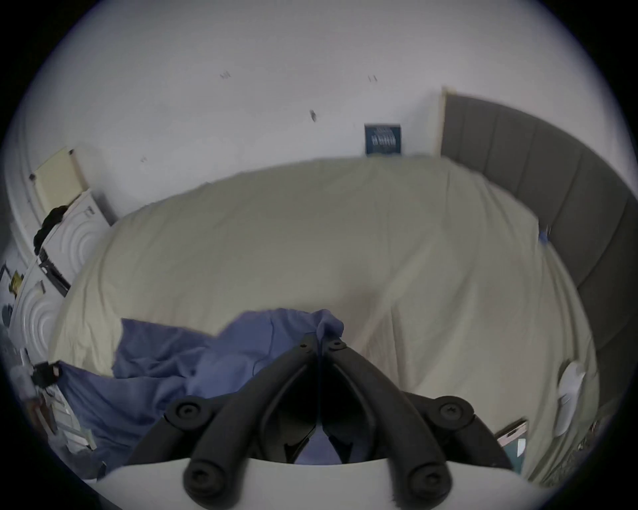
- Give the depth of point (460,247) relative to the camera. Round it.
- 0.30 m or so.
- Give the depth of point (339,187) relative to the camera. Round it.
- 0.53 m or so.
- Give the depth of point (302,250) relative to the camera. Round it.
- 0.36 m or so.
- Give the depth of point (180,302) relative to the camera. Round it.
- 0.30 m or so.
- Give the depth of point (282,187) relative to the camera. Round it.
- 0.60 m or so.
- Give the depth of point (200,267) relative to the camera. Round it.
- 0.37 m or so.
